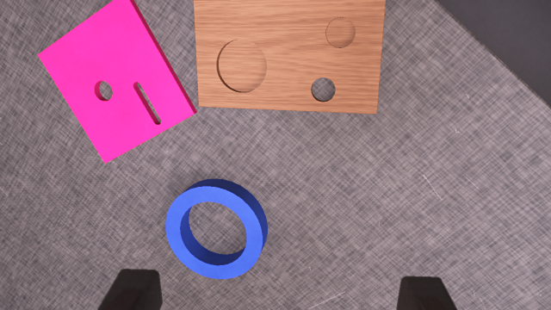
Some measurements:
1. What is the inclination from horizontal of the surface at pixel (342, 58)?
0°
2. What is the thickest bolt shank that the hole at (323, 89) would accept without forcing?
2.3cm
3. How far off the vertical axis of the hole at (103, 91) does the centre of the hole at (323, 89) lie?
23.3cm
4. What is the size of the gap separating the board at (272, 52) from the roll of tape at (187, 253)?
8.0cm
